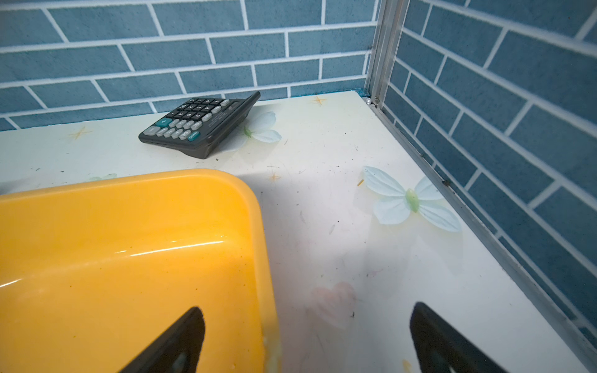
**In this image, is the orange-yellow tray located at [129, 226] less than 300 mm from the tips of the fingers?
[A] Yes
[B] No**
A

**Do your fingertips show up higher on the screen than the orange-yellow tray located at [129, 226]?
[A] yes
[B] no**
B

